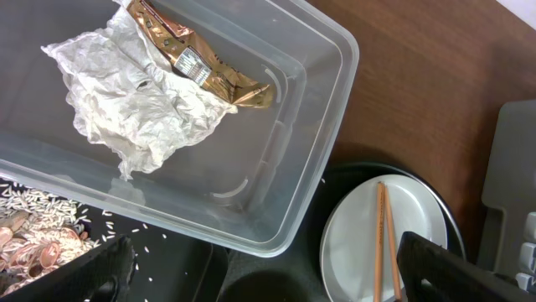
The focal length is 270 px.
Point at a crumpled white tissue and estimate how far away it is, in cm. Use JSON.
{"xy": [138, 96], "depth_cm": 22.7}
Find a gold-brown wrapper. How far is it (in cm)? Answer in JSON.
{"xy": [202, 62], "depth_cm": 24.9}
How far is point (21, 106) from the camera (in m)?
0.230
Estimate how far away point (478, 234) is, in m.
0.412
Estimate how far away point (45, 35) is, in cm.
23.5
